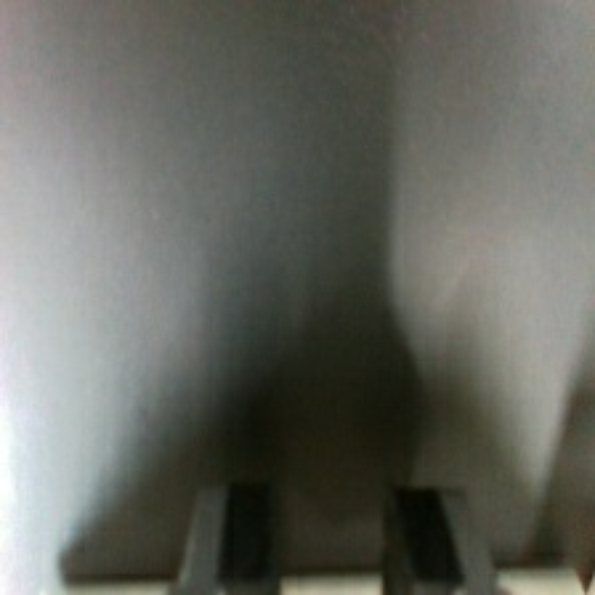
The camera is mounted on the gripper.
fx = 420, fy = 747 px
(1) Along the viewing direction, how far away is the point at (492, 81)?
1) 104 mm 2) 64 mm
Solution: 2
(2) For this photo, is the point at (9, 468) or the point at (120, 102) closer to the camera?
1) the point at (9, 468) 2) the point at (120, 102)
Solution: 2
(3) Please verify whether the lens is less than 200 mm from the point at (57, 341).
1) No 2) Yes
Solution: 2
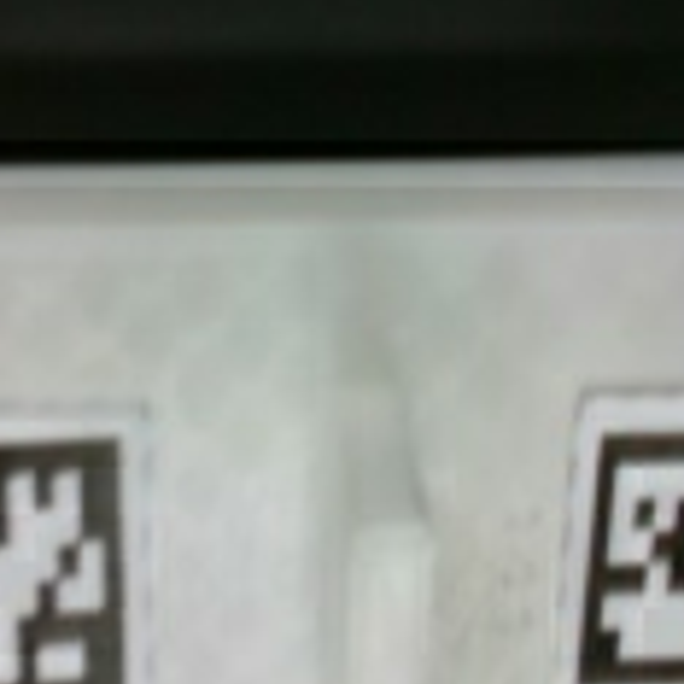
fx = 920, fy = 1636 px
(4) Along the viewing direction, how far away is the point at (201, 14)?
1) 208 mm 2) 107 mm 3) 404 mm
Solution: 2
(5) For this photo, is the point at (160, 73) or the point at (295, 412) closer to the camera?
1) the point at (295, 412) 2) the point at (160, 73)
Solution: 1
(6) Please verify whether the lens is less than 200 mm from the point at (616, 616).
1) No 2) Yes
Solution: 2
